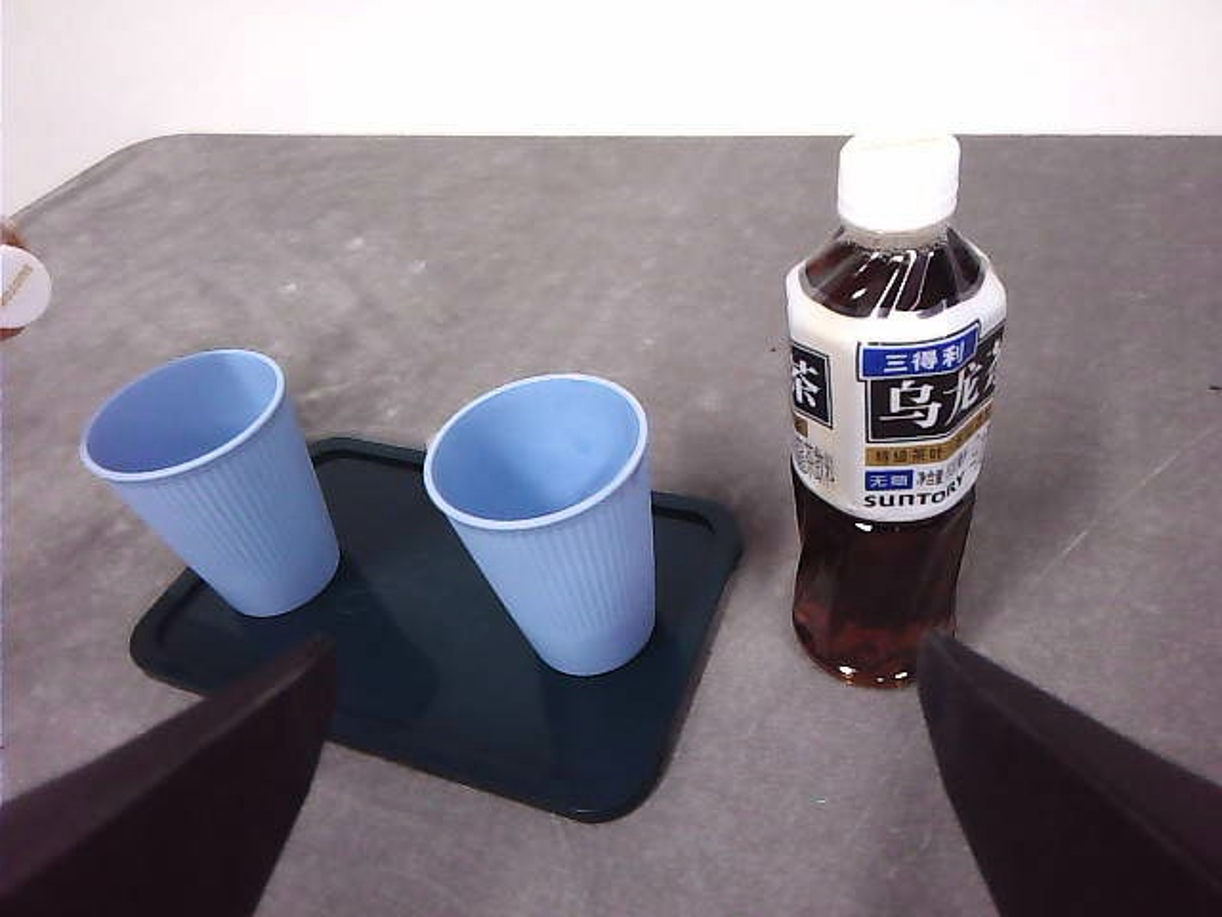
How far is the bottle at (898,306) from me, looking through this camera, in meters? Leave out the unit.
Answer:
0.229
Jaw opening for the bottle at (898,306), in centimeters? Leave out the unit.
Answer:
5.7
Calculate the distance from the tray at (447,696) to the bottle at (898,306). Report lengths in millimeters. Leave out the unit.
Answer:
245
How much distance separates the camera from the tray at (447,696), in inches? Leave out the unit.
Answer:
14.3
